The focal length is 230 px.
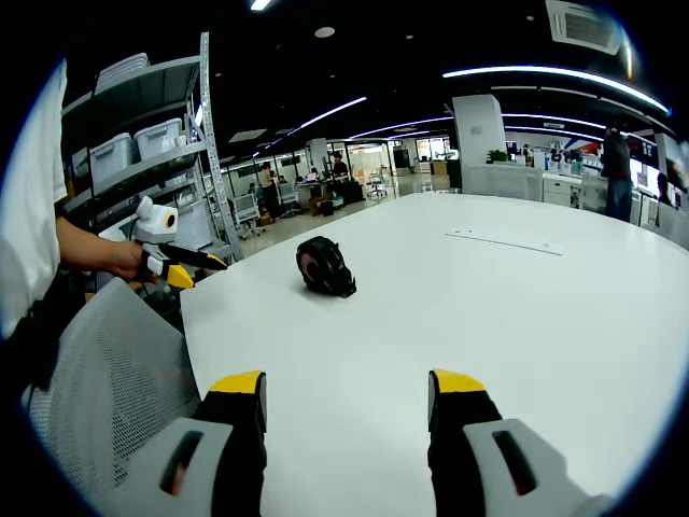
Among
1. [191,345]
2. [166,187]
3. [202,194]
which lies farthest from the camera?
[166,187]

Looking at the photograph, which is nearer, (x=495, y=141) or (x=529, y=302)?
(x=529, y=302)

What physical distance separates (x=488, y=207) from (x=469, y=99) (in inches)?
194.72

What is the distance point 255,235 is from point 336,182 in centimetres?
205.7

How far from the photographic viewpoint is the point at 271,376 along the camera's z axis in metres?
0.220

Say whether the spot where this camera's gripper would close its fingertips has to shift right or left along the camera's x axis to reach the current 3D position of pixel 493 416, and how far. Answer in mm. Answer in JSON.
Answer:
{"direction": "right", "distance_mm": 43}

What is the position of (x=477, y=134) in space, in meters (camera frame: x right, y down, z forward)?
(2.834, -2.897, 3.787)

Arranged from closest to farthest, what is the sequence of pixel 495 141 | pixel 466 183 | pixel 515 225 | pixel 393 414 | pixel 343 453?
pixel 343 453 → pixel 393 414 → pixel 515 225 → pixel 466 183 → pixel 495 141

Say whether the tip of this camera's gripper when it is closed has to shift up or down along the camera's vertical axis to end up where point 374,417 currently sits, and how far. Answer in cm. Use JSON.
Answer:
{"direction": "down", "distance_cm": 6.5}

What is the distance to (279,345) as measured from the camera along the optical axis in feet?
0.881

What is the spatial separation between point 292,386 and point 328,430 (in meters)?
0.067

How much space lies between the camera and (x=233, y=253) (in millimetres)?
1002

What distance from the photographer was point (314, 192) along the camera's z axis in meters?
4.936

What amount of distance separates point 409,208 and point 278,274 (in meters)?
0.574

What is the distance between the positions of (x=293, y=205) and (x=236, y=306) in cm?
507.7

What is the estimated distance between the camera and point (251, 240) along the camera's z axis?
3.872 metres

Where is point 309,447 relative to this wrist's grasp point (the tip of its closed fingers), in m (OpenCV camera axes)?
(-0.035, 0.085, 0.014)

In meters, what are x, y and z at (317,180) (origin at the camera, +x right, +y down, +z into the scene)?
(-0.716, -1.975, 4.959)

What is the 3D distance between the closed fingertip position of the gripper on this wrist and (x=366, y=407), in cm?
7.8

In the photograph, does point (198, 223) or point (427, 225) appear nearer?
point (427, 225)

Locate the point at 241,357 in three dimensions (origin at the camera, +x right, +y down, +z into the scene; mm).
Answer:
(-136, 117, 253)

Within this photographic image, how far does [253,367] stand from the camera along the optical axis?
235 millimetres

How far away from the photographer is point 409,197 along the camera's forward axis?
104.5 cm

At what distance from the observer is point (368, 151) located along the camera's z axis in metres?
5.115

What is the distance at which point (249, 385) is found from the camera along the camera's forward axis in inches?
3.37

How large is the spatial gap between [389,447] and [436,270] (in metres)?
0.292

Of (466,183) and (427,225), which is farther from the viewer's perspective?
(466,183)
